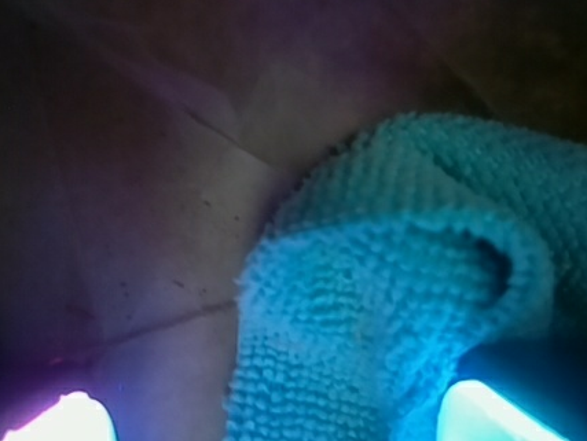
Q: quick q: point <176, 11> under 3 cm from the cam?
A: no
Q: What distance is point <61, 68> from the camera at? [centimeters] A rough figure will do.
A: The depth is 7 cm.
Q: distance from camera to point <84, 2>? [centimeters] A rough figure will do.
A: Maybe 7 cm.
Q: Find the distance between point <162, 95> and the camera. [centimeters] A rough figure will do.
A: The camera is 7 cm from point <162, 95>.
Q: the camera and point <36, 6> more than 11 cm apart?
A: no
